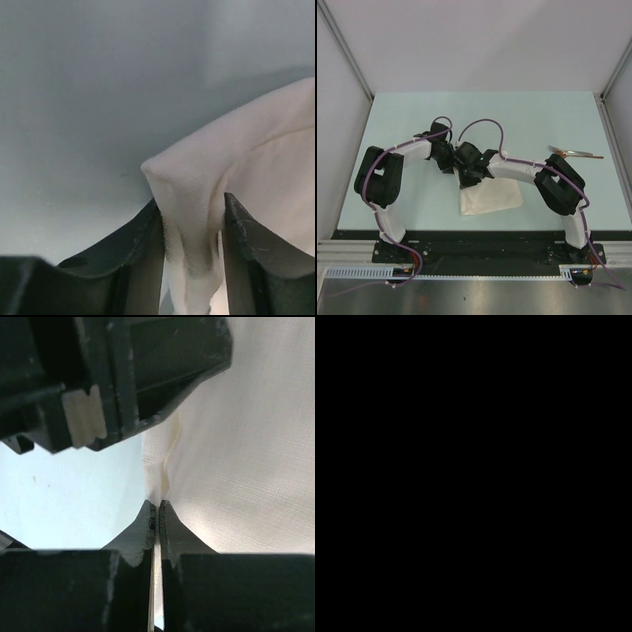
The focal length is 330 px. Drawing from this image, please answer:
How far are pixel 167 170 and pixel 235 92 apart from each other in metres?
0.040

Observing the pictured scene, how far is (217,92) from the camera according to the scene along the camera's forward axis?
12.3 cm

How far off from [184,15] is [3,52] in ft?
0.172

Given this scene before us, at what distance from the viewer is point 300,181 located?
0.542 ft

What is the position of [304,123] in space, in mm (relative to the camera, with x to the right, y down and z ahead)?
(65, -15, 139)

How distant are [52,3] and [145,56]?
30 millimetres

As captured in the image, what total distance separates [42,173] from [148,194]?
0.046 m

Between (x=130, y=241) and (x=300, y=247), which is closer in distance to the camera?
(x=130, y=241)

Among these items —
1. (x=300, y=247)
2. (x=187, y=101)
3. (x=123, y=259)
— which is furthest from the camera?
(x=300, y=247)

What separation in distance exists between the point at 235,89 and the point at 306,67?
0.108ft

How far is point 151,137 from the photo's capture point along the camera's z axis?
12.7 cm

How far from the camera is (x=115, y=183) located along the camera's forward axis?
136 mm

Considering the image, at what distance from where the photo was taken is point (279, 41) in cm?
11.7

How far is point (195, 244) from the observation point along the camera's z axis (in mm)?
141

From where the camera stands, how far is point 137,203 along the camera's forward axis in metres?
0.148

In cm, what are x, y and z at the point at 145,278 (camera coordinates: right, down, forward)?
(-0.3, 3.1, 8.5)

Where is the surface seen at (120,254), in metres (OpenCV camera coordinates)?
(-0.009, 0.024, 0.082)

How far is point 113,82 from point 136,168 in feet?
0.128

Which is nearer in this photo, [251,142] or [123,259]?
[123,259]

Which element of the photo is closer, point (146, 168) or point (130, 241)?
point (130, 241)

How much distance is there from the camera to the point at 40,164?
0.119 meters

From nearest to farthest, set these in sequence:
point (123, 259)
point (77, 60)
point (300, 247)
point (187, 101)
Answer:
point (123, 259) < point (77, 60) < point (187, 101) < point (300, 247)

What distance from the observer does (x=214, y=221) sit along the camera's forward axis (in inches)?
5.58
